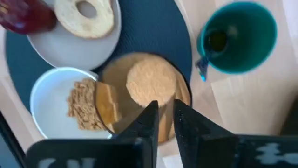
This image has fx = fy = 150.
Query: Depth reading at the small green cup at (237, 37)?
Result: Approximately 23.0 centimeters.
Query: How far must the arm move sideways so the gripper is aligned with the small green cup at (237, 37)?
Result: Right by 12.6 centimeters.
